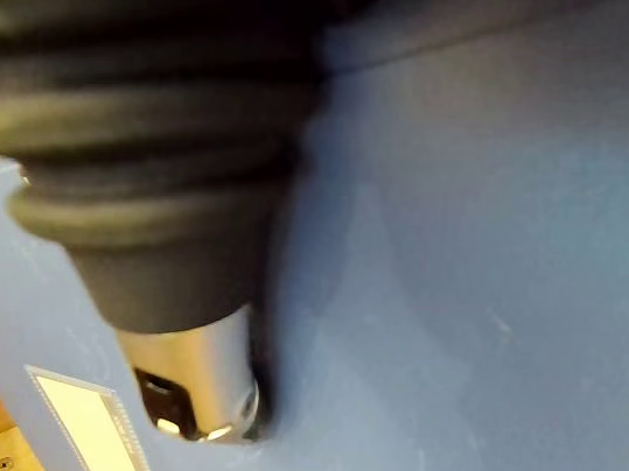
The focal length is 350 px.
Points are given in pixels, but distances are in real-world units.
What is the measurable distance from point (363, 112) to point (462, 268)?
3.7cm

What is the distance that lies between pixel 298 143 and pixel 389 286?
4.0cm

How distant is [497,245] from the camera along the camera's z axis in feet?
0.205

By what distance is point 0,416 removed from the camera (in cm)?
30.7

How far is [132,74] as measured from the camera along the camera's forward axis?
2.88 inches

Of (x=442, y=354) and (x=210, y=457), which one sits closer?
(x=442, y=354)

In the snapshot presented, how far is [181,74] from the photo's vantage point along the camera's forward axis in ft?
0.237

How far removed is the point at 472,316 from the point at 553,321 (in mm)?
14

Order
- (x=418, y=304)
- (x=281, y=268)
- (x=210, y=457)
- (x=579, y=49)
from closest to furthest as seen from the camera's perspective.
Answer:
1. (x=579, y=49)
2. (x=418, y=304)
3. (x=281, y=268)
4. (x=210, y=457)

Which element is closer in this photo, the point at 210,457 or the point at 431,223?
the point at 431,223

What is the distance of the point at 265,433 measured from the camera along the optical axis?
12.1cm

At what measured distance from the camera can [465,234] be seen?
65mm

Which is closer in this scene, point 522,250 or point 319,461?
point 522,250

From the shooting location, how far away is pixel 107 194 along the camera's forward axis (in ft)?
0.274

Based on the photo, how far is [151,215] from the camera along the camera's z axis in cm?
8.4

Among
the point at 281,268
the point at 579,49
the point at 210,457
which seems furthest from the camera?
the point at 210,457

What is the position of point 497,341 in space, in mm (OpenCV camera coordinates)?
(37, 22, 68)

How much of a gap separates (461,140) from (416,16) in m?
0.021

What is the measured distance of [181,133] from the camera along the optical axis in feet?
0.244

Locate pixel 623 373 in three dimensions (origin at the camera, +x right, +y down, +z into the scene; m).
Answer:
(0.054, 0.024, 0.057)

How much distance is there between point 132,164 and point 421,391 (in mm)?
88

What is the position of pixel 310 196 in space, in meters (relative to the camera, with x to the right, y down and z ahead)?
(-0.001, -0.010, 0.088)
